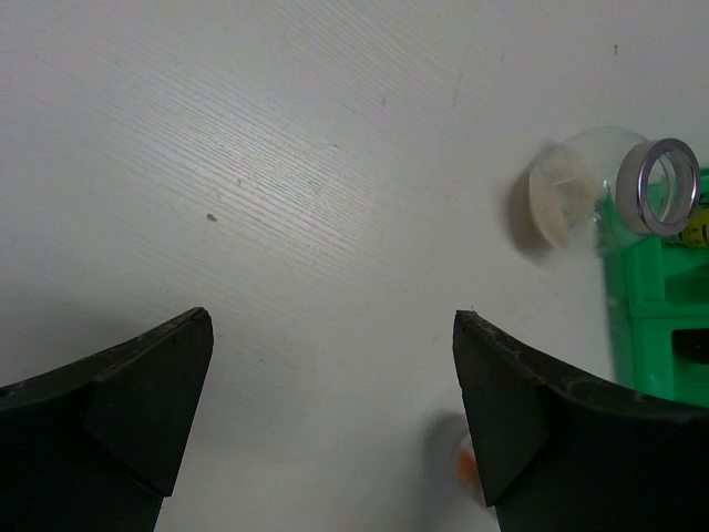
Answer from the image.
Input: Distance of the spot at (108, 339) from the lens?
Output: Close to 27 cm.
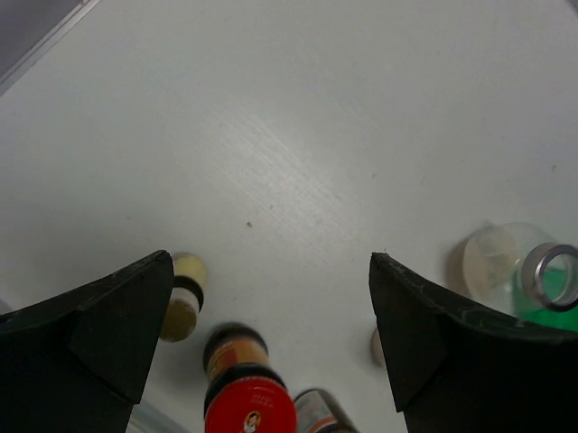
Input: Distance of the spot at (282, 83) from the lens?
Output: Close to 38 cm.
